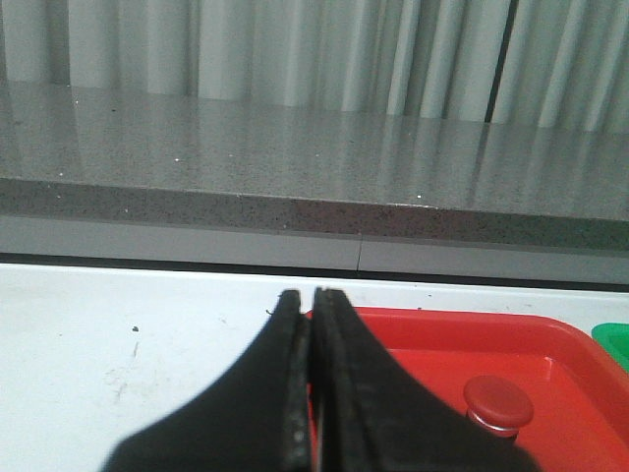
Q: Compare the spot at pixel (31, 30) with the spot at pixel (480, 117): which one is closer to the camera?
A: spot at pixel (31, 30)
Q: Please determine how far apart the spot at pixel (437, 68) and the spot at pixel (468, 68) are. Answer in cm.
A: 7.6
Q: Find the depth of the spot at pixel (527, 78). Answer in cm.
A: 117.6
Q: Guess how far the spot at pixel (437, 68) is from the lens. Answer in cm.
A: 113.0
